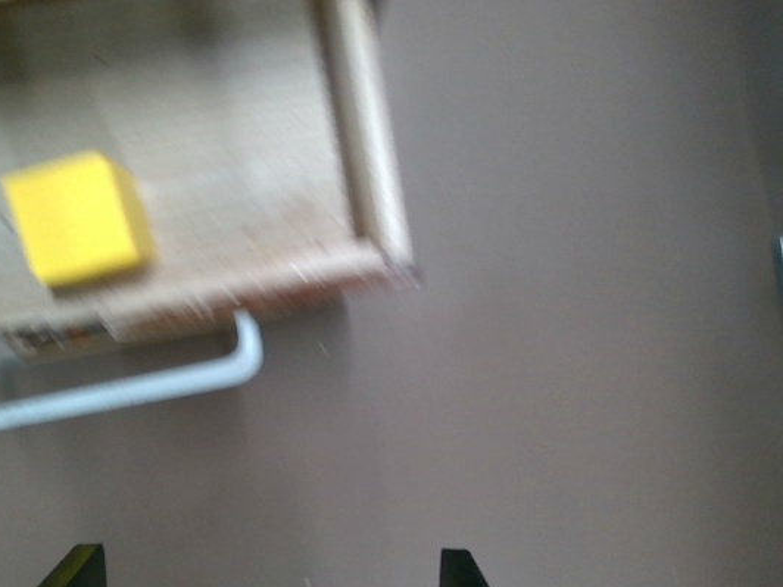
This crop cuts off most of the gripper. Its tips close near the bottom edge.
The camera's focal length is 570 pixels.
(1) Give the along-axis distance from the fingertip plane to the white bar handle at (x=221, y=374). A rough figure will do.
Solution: About 13 centimetres, forward only.
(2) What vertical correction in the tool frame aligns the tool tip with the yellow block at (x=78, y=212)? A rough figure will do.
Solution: Jog 11 centimetres up.
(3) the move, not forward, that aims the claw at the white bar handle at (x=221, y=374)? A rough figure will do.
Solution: Shift it 4 centimetres left and 3 centimetres up.
